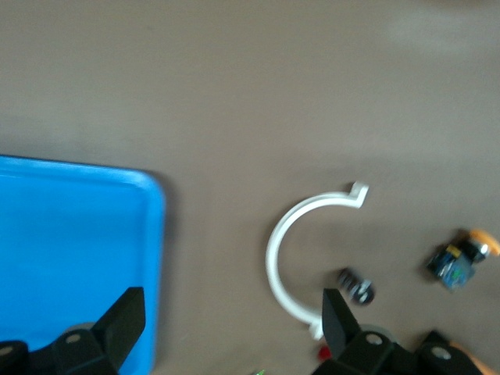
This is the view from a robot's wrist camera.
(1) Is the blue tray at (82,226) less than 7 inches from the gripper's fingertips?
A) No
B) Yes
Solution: A
